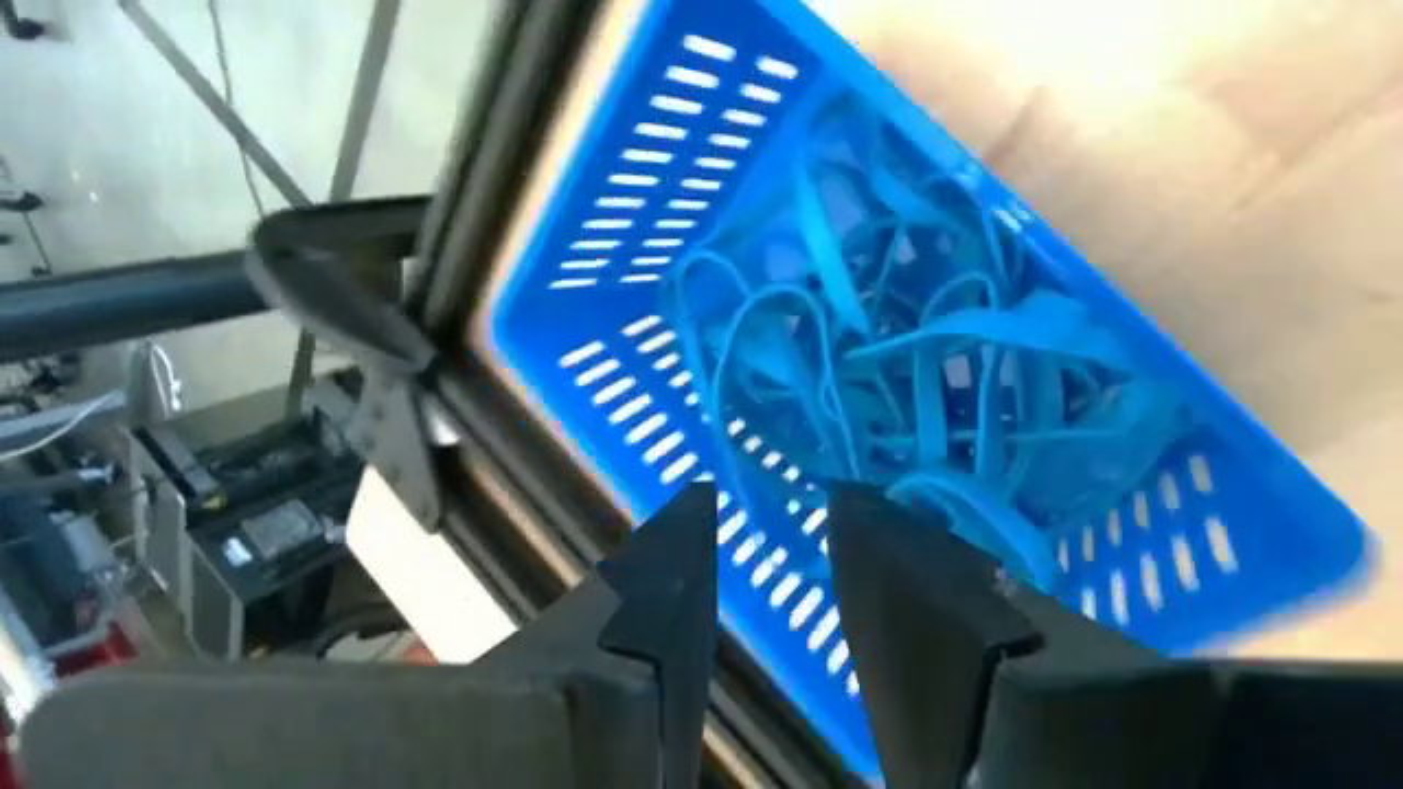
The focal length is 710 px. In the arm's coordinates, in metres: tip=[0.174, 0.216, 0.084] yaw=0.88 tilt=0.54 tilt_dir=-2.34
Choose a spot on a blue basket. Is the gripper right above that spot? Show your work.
Blue basket: at (1230, 538)
Spot straight below the gripper: (906, 403)
Gap right in the picture: about 0.064 m
Gap up in the picture: about -0.010 m
Picture right, in the arm's axes = (cos(yaw), sin(yaw)) = (cos(0.88), sin(0.88)) = (0.637, 0.771)
Picture up, in the arm's axes = (-sin(yaw), cos(yaw)) = (-0.771, 0.637)
Move = gap right * picture right + gap up * picture up = 0.064 * (0.637, 0.771) + (-0.010) * (-0.771, 0.637) = (0.048, 0.043) m
Target = tip + move = (0.174, 0.216) + (0.048, 0.043) = (0.222, 0.259) m
Length of the move = sqrt(0.048^2 + 0.043^2) = 0.064 m
Lined up (within 0.02 m)? 0.064 >= 0.02, so no
